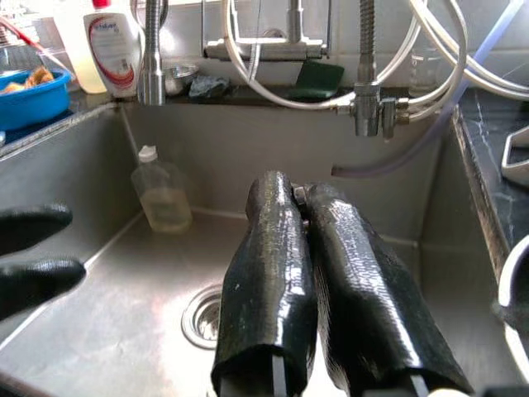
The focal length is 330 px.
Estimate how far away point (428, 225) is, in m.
0.434
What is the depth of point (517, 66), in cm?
38.9
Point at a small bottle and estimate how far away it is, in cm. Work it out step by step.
Position in the image: (157, 179)
Edges: (139, 198), (181, 182)
Span in pixels = sqrt((181 - 139)^2 + (198 - 182)^2) = 45 px
Actual span: about 8.2 cm
Depth = focal length * actual span / span in pixels = 330 * 8.2 / 45 = 60.1 cm
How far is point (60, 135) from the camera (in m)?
0.498
